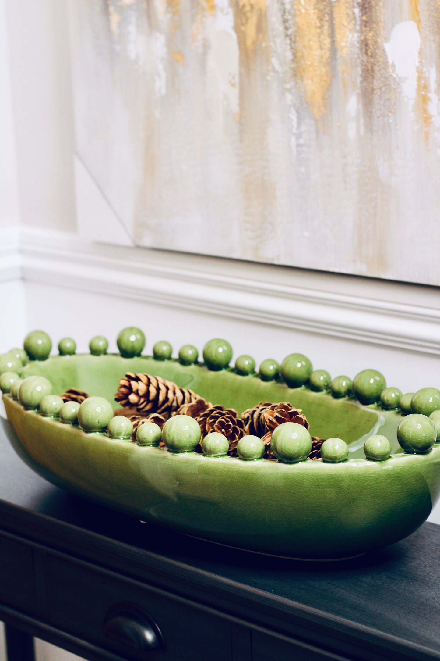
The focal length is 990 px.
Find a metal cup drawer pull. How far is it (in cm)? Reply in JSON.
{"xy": [132, 628], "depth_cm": 97.5}
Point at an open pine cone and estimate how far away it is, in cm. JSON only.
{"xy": [152, 394], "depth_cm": 108.1}
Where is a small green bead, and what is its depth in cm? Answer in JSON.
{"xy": [291, 443], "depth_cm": 87.2}
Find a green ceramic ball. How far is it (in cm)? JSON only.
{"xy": [181, 434], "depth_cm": 90.2}
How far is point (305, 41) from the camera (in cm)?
115.7
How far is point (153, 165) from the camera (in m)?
1.365
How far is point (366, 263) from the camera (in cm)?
117.0
